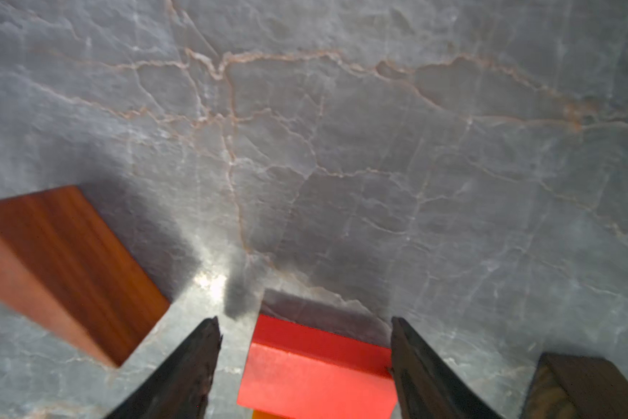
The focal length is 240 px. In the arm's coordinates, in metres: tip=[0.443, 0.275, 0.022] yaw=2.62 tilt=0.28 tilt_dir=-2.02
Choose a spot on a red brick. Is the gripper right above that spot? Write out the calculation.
Red brick: at (316, 376)
Spot straight below the gripper: (300, 337)
Offset right in the image ~ 0.006 m
Offset up in the image ~ -0.012 m
Image right, in the arm's axes = (cos(yaw), sin(yaw)) = (cos(2.62), sin(2.62)) = (-0.867, 0.498)
Image up, in the arm's axes = (-sin(yaw), cos(yaw)) = (-0.498, -0.867)
Move = offset right * image right + offset up * image up = 0.006 * (-0.867, 0.498) + (-0.012) * (-0.498, -0.867) = (0.001, 0.013) m
New position = tip + move = (0.443, 0.275) + (0.001, 0.013) = (0.444, 0.288) m
Distance to move = sqrt(0.001**2 + 0.013**2) = 0.013 m
Lined up (within 0.02 m)? 0.013 < 0.02, so yes
